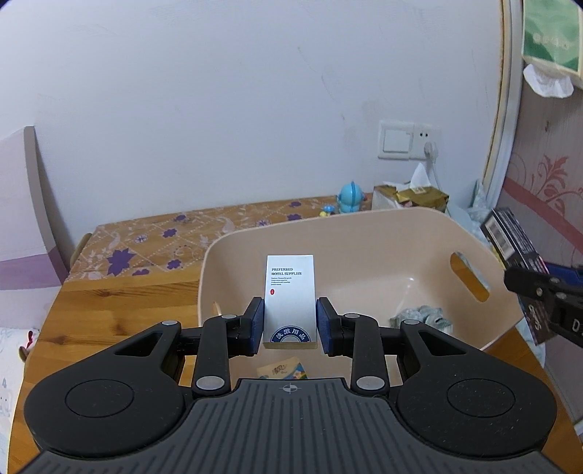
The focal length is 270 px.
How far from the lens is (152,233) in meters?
0.497

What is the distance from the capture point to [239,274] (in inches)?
12.26

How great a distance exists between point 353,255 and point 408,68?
445 millimetres

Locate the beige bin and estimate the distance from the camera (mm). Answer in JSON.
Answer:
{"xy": [364, 233], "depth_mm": 326}

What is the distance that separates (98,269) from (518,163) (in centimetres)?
102.8

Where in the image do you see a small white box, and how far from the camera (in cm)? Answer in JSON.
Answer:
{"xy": [290, 297], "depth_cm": 14.6}

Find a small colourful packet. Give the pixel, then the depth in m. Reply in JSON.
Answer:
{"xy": [282, 368], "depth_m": 0.253}

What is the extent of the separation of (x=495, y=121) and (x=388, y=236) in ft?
1.992

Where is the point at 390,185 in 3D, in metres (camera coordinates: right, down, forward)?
(0.190, -0.105, 0.494)

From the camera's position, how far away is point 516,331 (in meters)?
0.278

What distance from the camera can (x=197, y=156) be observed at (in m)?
0.507

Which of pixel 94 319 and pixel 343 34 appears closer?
pixel 94 319

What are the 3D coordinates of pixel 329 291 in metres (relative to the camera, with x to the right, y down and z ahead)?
(0.052, 0.070, 0.360)

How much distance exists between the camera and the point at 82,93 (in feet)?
1.198

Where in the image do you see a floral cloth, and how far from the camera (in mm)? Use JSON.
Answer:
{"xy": [182, 233], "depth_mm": 496}

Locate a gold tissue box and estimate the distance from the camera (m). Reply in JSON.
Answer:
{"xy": [412, 197], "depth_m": 0.461}

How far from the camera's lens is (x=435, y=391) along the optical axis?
0.052m

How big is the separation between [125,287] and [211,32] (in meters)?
0.466

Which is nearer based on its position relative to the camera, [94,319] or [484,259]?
[484,259]

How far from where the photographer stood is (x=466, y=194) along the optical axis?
27.11 inches

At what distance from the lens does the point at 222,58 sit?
1.330 ft

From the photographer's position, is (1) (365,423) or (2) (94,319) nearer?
(1) (365,423)
